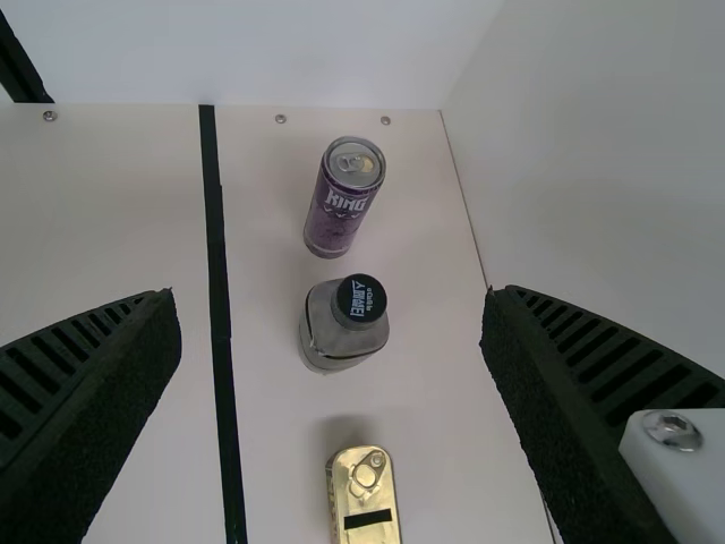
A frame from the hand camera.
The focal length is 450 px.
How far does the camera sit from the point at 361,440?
Approx. 44.8 cm
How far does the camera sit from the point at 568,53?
Approx. 39.8 cm
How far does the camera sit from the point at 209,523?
Approx. 39.2 cm
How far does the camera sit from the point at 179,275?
Approx. 46.4 cm
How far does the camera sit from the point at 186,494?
Approx. 39.6 cm
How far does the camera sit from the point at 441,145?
Approx. 60.8 cm
